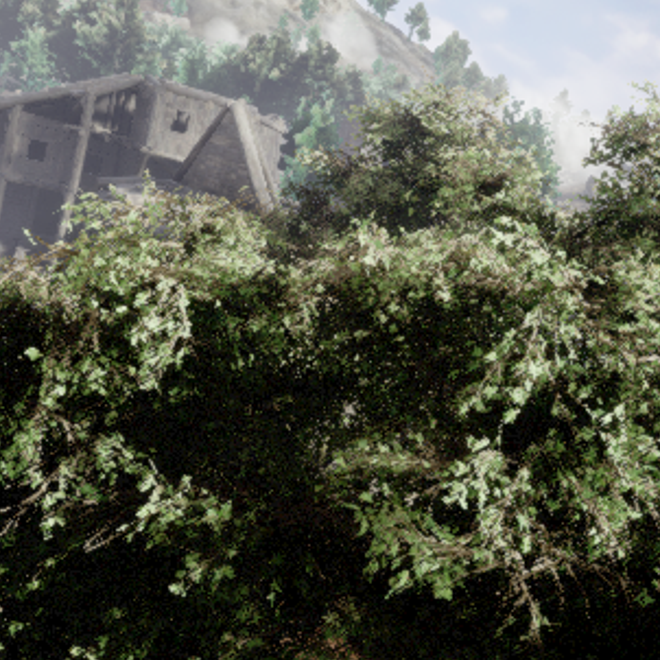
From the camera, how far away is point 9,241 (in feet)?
122

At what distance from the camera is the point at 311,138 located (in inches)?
1511

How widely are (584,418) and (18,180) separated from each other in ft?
116

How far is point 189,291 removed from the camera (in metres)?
4.42

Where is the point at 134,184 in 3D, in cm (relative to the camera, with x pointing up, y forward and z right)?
(514, 2578, -661)

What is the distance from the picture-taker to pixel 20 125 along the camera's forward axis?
1348 inches

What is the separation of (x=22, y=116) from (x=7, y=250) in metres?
6.93

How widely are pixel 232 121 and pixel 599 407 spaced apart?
20.3 metres

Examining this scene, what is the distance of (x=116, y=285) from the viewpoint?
4039 mm

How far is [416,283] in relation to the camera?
15.5 feet

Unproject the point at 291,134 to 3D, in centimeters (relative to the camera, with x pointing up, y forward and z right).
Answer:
(1097, 3970, -180)

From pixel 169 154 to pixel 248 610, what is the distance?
3032cm

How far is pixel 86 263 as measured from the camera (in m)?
3.90

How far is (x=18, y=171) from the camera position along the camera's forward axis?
114ft

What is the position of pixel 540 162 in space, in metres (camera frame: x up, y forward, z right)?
(8.83, 35.54, 11.29)

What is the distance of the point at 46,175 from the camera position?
35287 millimetres

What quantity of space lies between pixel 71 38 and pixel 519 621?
77.5 m
